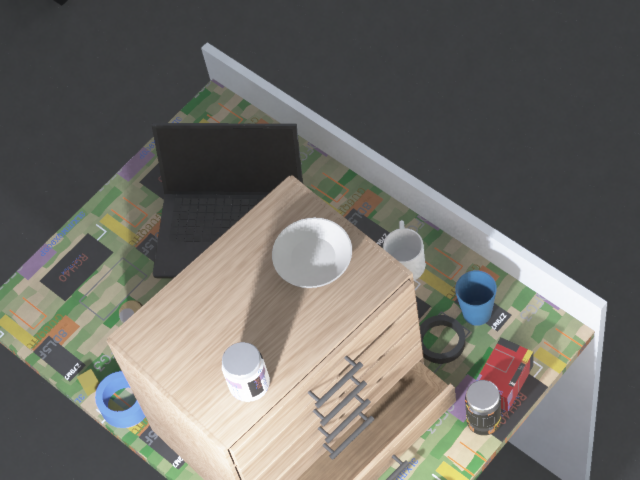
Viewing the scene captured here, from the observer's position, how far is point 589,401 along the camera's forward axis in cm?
350.2

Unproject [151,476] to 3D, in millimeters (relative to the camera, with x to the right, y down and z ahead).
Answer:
(-449, 630, 4149)

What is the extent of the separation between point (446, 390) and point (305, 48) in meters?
1.962

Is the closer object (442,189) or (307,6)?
(442,189)

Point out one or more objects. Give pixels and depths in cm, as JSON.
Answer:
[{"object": "mug", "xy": [406, 249], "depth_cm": 334.4}]

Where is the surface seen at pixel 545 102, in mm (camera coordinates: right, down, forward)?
(667, -407, 4609)

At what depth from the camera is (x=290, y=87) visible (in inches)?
186.66

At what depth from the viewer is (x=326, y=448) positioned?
118.11 inches

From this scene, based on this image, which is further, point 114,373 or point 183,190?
point 183,190

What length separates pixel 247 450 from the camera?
275.6cm

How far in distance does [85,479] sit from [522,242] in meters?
1.371

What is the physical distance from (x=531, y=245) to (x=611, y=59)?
685 mm

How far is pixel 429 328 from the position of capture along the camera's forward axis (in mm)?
3243

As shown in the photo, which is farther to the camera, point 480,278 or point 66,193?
point 66,193

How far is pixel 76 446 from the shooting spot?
4217 mm

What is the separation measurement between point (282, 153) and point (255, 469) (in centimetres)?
80.2

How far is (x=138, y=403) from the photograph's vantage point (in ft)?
10.440

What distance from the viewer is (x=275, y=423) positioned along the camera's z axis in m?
2.774
